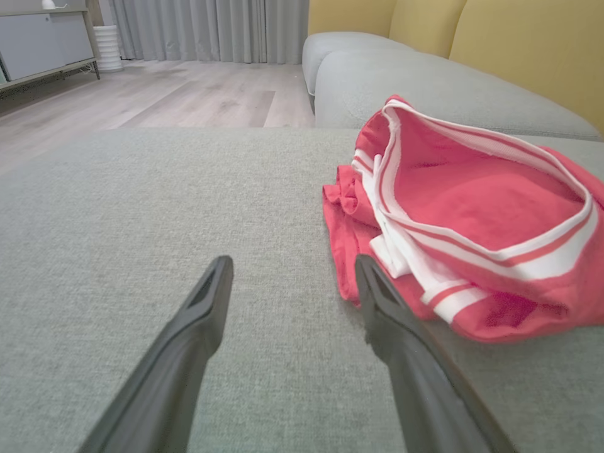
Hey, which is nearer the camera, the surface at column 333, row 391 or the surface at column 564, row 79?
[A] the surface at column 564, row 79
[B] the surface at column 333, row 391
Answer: [B]
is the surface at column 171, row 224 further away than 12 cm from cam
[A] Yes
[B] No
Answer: [A]
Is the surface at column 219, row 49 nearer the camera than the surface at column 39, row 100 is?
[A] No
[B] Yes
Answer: [A]
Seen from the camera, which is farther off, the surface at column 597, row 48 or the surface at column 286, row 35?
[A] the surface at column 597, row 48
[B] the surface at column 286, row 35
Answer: [B]
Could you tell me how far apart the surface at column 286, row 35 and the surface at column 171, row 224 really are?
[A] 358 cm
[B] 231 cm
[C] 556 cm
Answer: [A]
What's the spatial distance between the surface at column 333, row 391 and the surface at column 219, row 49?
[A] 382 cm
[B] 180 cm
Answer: [A]
